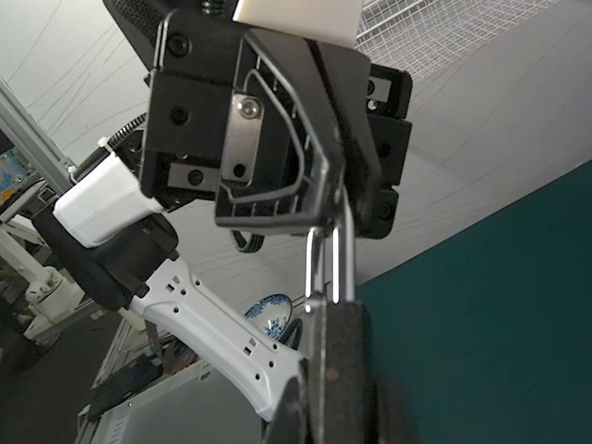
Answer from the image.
Input: Camera distance of point x=114, y=211? Round it.
Output: About 38 cm.
Input: Is the padlock at x=338, y=361 nearer to the point the photo was taken from than point x=202, y=297?
Output: Yes.
Input: From this vantage point, how far off is point x=409, y=324? Round it.
Output: About 69 cm.
